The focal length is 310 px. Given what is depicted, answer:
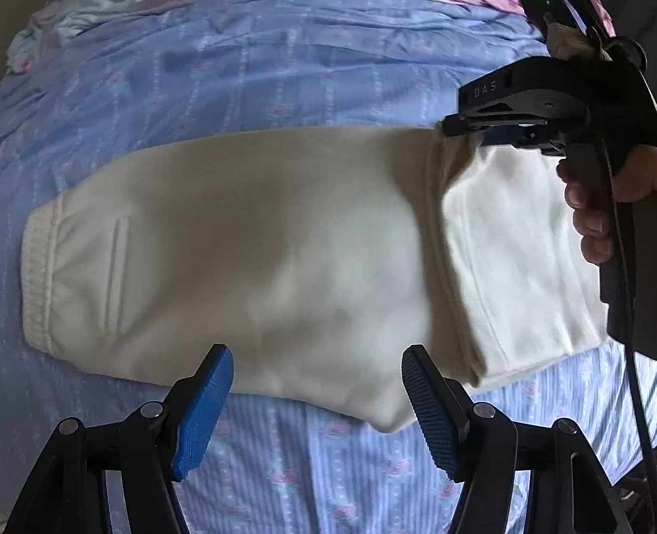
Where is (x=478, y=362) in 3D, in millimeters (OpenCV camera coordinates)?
(109, 68, 199)

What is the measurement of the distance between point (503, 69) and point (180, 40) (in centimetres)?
34.0

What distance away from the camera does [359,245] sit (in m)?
0.25

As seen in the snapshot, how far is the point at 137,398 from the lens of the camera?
21.9 cm

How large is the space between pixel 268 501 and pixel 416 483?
5.29 inches

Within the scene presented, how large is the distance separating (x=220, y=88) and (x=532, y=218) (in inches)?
14.48

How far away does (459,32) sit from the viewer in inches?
12.26

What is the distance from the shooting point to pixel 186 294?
0.722 ft

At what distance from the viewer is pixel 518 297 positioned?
0.24 metres

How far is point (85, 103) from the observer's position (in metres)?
0.24

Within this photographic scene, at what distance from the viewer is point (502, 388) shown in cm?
24.5

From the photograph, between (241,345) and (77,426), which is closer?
(77,426)

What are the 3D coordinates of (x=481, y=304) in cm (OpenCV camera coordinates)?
(12.5, 3.0, 22.9)

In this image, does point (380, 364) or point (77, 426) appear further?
point (380, 364)

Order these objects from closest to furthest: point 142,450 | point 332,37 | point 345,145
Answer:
point 142,450
point 345,145
point 332,37

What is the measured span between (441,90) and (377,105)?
9.0 cm

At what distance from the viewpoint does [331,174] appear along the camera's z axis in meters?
0.25

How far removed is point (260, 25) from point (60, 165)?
287mm

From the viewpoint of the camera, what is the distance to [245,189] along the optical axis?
24.1 centimetres

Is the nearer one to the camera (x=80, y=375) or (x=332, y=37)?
(x=80, y=375)

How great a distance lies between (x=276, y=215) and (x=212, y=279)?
0.07m

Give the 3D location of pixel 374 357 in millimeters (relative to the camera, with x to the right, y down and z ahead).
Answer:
(35, 67, 223)

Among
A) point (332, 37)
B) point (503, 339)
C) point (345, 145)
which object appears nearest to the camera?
point (503, 339)
